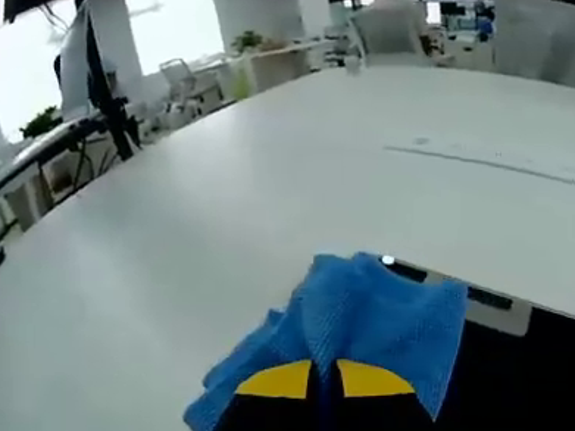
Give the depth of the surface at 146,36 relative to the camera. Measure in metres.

Roughly 3.726 metres from the viewpoint.

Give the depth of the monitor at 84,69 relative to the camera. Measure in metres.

Roughly 0.450 metres from the viewpoint.

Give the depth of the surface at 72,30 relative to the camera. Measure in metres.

Roughly 0.486 metres from the viewpoint.

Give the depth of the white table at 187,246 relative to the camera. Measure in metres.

Roughly 0.244 metres from the viewpoint.

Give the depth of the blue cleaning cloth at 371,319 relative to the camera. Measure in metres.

Roughly 0.121 metres from the viewpoint.

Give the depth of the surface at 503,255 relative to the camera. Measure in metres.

Roughly 0.159 metres from the viewpoint.

